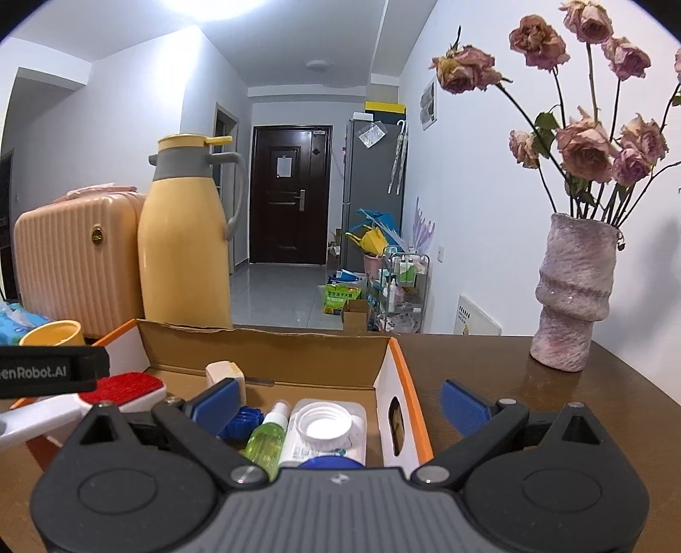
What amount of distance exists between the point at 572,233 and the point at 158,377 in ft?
1.99

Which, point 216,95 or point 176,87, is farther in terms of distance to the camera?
point 216,95

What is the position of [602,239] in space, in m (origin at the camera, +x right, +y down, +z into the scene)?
(0.376, -0.098, 0.333)

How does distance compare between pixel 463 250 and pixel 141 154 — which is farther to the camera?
pixel 141 154

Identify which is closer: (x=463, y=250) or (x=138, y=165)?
(x=463, y=250)

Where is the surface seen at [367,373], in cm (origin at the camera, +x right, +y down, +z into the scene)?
(3.0, 7.7, 36.4)

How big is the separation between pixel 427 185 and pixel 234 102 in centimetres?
291.9

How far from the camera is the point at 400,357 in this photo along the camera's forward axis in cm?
30.4

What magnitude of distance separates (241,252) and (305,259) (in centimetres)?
96.1

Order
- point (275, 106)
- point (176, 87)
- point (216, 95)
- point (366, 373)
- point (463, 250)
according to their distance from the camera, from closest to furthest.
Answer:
point (366, 373), point (463, 250), point (176, 87), point (216, 95), point (275, 106)

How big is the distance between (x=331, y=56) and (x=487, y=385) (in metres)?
3.82

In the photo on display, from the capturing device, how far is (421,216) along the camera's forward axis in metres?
2.18

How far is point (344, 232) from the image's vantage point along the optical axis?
2926mm

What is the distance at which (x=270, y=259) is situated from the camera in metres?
4.69

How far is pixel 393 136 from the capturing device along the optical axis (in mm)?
2646

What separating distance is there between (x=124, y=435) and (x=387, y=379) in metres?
0.28

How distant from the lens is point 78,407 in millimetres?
180

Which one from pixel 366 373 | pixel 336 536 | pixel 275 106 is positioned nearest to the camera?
pixel 336 536

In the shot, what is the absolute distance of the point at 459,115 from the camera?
1369 mm

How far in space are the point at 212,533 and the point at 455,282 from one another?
162.6 cm

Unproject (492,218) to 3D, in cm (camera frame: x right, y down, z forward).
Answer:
(60.1, -35.5, 112.8)

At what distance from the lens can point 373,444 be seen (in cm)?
28.0

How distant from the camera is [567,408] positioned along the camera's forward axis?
0.245 feet
